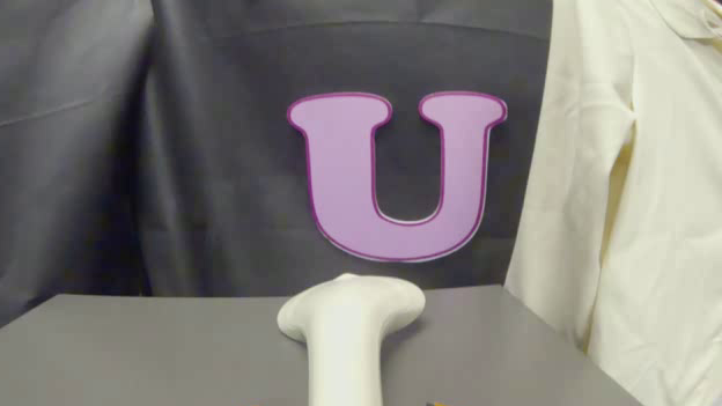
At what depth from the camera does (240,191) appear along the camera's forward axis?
58.0 cm

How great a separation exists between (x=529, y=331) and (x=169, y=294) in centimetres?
51.7

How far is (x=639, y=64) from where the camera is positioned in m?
0.215

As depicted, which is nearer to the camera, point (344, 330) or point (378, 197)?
point (344, 330)

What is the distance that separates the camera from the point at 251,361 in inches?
8.17

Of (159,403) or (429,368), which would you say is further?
(429,368)

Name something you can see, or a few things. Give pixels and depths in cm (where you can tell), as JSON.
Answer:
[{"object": "cream shirt", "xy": [679, 182]}, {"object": "grey table", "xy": [87, 381], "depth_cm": 16.5}]

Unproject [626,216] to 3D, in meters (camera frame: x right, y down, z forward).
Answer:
(0.184, 0.003, 0.217)

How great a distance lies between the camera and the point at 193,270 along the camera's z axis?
1.766 feet

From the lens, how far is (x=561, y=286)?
0.257 meters

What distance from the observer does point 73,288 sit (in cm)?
37.3

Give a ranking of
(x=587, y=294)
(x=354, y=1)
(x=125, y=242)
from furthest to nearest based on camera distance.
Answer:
(x=354, y=1), (x=125, y=242), (x=587, y=294)

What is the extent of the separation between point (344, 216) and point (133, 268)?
1.114 feet

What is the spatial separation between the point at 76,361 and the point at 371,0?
2.097ft

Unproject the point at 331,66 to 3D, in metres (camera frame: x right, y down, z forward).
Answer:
(-0.043, -0.242, 0.548)

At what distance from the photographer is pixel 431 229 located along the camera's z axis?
0.552 meters

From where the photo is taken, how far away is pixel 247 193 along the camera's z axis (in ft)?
1.911

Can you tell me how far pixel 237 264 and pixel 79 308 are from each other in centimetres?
32.0
